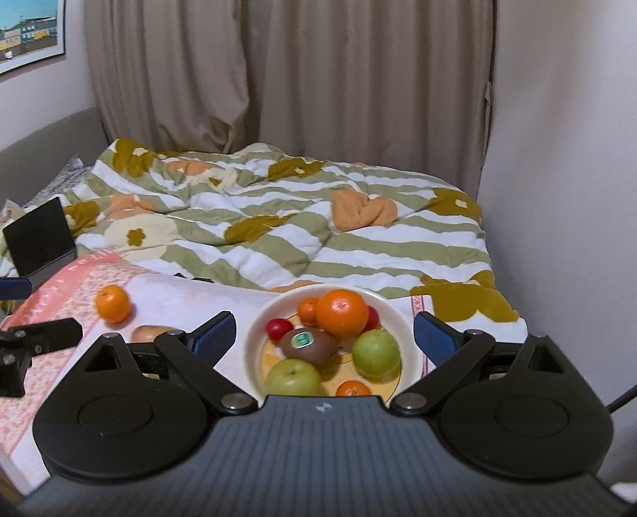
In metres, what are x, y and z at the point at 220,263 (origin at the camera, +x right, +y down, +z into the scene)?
(-0.241, 0.043, 0.678)

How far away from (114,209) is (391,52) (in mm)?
1294

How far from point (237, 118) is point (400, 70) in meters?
0.769

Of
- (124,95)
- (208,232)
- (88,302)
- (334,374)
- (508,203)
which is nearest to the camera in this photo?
(334,374)

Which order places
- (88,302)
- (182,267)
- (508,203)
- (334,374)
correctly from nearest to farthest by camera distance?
(334,374) → (88,302) → (182,267) → (508,203)

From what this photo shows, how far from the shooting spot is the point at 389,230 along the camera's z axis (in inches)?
34.60

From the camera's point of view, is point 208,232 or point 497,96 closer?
point 208,232

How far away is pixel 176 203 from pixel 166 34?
0.918 m

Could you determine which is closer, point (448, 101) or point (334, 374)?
point (334, 374)

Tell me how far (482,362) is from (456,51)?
4.527ft

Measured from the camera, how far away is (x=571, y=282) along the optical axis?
1.772ft

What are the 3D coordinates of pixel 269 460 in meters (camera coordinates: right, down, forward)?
(-0.009, 0.037, 0.040)

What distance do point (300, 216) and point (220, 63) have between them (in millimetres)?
884

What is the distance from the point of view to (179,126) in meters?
1.332

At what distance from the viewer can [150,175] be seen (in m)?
1.029

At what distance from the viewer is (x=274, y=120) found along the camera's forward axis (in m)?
1.359

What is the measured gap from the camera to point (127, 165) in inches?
40.75

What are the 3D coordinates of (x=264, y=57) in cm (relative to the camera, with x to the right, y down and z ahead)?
(-26.8, -87.3, 116.3)

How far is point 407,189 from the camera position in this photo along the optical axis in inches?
41.98

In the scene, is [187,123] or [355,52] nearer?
[355,52]

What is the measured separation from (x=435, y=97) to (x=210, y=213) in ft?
3.567

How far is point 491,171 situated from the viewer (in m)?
1.076

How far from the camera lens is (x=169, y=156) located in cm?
128.8
